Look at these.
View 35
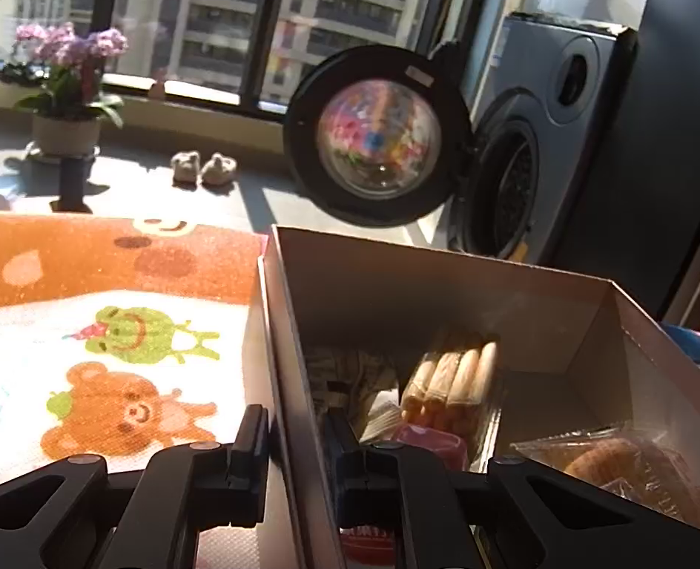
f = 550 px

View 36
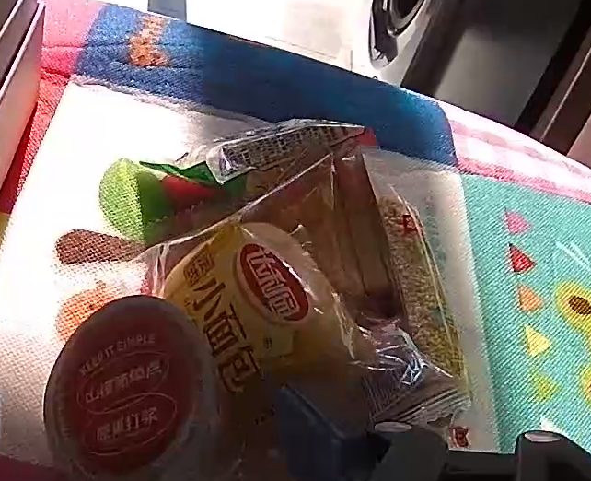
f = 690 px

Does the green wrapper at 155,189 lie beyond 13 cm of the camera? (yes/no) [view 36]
yes
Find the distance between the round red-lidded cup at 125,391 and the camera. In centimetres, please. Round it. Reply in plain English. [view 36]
Roughly 19 cm from the viewpoint.
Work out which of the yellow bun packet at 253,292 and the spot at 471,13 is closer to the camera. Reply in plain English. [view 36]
The yellow bun packet at 253,292 sits closer.
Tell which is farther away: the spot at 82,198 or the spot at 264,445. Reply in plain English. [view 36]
The spot at 82,198, it's more distant.
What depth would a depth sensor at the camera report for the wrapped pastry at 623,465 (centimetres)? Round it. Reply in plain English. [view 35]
Its depth is about 20 cm.
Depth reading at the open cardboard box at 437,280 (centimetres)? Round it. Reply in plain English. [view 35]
The camera is 26 cm from the open cardboard box at 437,280.
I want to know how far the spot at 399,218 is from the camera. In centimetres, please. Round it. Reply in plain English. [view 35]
Roughly 153 cm.
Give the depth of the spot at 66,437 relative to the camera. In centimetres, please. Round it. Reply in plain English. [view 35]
Roughly 18 cm.
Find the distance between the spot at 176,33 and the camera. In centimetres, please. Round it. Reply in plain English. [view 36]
The depth is 36 cm.
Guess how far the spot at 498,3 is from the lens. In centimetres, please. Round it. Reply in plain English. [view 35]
About 161 cm from the camera.
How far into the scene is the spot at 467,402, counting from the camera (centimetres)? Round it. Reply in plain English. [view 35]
I'd estimate 21 cm.
